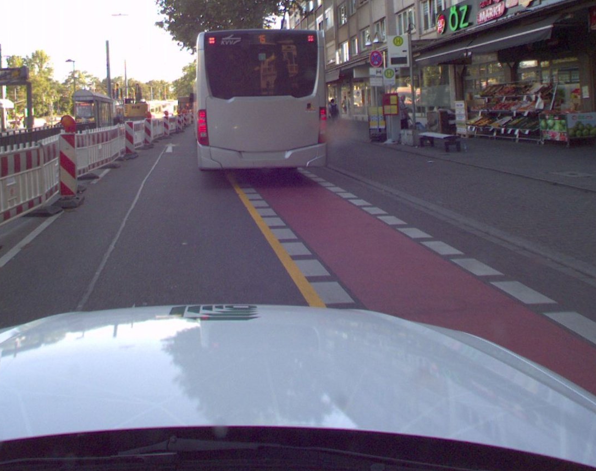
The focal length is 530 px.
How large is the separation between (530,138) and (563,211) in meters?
9.45

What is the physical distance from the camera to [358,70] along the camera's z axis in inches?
1158

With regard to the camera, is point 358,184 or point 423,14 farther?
point 423,14

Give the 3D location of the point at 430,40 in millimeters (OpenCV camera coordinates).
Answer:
(5291, -7695, 21458)

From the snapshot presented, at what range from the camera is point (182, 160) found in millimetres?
15684

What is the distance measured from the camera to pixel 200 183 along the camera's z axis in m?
10.8

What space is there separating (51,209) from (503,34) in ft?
40.4

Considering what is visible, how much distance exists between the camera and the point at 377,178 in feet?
37.4

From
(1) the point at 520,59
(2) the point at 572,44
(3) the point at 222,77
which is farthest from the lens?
(1) the point at 520,59

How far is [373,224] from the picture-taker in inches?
283

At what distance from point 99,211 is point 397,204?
4.58 metres

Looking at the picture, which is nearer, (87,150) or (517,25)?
(87,150)

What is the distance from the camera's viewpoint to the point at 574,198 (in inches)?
343

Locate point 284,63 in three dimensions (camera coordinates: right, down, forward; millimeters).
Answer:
(-239, -3100, 9584)

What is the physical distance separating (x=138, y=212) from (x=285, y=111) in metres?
3.51

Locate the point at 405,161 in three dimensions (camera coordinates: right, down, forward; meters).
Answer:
(2.64, -1.87, 14.07)

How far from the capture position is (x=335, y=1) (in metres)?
38.9

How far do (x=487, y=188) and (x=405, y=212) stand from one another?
8.13 ft

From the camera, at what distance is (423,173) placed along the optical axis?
11.8m

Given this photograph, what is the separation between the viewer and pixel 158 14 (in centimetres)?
3230

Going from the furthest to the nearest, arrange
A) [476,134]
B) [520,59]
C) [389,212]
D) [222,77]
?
[476,134], [520,59], [222,77], [389,212]

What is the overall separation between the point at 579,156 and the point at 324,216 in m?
8.05

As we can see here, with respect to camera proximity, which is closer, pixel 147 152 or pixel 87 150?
pixel 87 150
